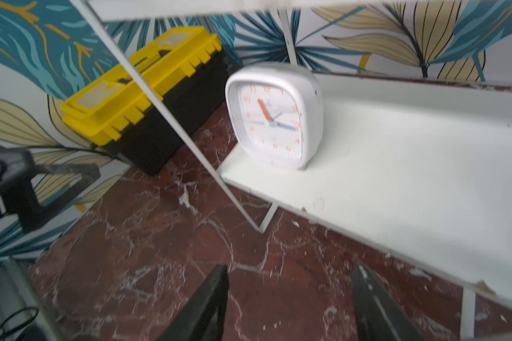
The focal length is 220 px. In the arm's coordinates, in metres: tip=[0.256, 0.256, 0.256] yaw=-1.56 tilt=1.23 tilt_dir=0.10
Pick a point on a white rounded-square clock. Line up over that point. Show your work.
White rounded-square clock: at (273, 95)
Going straight down, the gripper lands at: (335, 339)
Offset right in the image ≈ -0.018 m
Offset up in the image ≈ 0.141 m
Image right, in the arm's axes = (cos(yaw), sin(yaw)) = (cos(-1.56), sin(-1.56)) = (0.011, -1.000)
Image up, in the arm's axes = (-sin(yaw), cos(yaw)) = (1.000, 0.011)
Move = offset right × image right + offset up × image up = -0.018 × (0.011, -1.000) + 0.141 × (1.000, 0.011) = (0.141, 0.020) m
Target = tip + move = (0.256, 0.256) + (0.141, 0.020) = (0.397, 0.276) m
Distance to move = √(0.141² + 0.020²) = 0.142 m
Lined up before the move (within 0.02 m)? 0.142 ≥ 0.02, so no
